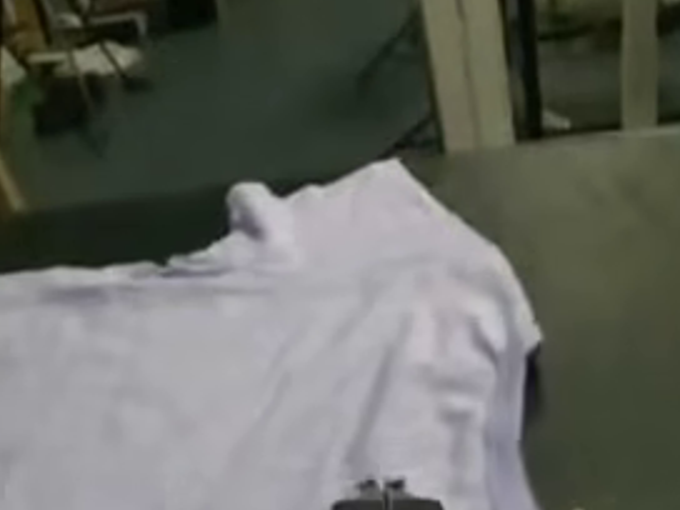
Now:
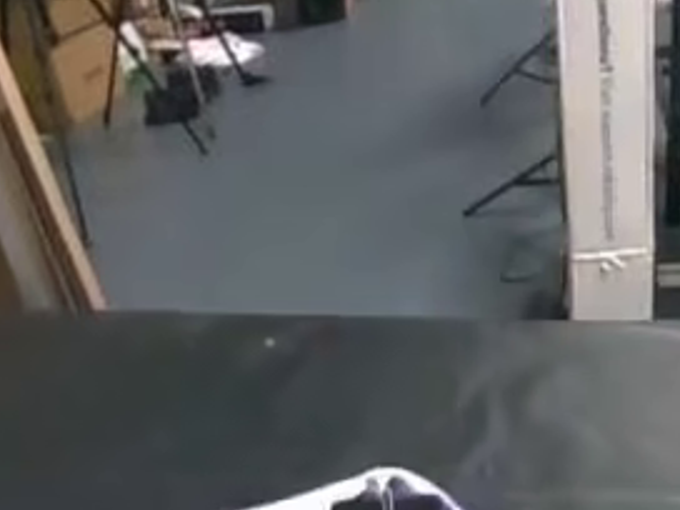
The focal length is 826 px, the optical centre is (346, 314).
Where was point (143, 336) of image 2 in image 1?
[146, 203]
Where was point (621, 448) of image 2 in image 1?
[490, 202]
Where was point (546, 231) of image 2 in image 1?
hidden
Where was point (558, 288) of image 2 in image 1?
hidden
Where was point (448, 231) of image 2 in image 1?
hidden
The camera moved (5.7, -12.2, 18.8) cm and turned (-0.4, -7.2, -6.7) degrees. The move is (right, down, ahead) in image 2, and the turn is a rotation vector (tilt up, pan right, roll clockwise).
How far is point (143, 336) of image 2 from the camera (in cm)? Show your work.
In image 1: (146, 203)
Lens distortion: small
With the camera's turn undone = (146, 203) rotated by (0.4, 7.2, 6.7) degrees = (267, 183)
Parallax in y = 183 − 336 = -153 px
Pixels from centre = 183 − 314 = -131 px
Depth = (focal length × move down − pixels from centre × move ahead) / parallax = (826 × (-12.2) − (-131) × 18.8) / (-153) = (-10077.2 − (-2462.8)) / (-153) = -7614.4 / (-153) = 49.8 cm
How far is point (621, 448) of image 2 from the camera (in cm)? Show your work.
In image 1: (490, 202)
Lens distortion: small
With the camera's turn undone = (490, 202) rotated by (0.4, 7.2, 6.7) degrees = (613, 217)
Parallax in y = 217 − 448 = -231 px
Pixels from centre = 217 − 314 = -97 px
Depth = (focal length × move down − pixels from centre × move ahead) / parallax = (826 × (-12.2) − (-97) × 18.8) / (-231) = (-10077.2 − (-1823.6)) / (-231) = -8253.6 / (-231) = 35.7 cm
